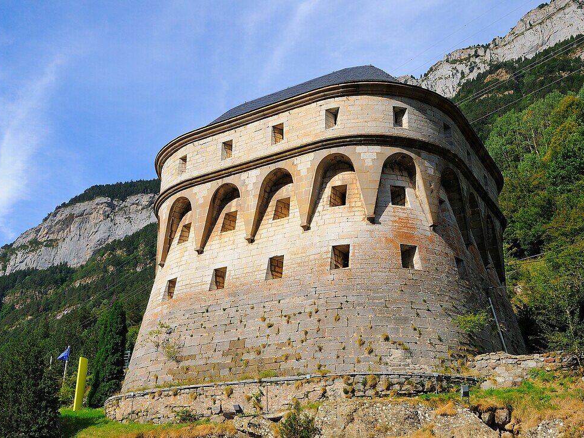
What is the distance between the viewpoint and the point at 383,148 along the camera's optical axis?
2412 cm

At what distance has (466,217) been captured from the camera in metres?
26.0

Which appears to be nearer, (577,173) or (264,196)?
(264,196)

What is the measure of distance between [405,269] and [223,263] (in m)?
7.88

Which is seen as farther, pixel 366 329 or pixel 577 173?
pixel 577 173

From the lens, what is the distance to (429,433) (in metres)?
16.0

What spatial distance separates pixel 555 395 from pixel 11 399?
19101 mm

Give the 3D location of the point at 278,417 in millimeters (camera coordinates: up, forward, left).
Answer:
(-6410, 18652, 426)

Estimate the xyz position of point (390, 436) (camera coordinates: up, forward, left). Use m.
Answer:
(-6.09, 16.26, -2.77)

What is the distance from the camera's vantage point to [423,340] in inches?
783

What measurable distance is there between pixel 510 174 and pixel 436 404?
53.0m

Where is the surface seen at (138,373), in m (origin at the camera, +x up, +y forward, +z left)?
(-6.37, 23.76, 6.32)

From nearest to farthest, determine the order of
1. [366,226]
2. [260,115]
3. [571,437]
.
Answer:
1. [571,437]
2. [366,226]
3. [260,115]

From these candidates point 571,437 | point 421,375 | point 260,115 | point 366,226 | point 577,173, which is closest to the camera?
point 571,437

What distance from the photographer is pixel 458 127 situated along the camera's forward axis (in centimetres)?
2782

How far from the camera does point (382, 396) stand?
18.3 meters

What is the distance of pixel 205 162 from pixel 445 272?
1236 centimetres

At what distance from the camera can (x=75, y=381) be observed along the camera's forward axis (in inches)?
1714

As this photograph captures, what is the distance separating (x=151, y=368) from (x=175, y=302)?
3.08m

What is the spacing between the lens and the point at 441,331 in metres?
20.4

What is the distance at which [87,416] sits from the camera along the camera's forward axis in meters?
24.2

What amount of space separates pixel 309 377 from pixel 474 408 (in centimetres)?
529

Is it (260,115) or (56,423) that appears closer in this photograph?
(56,423)
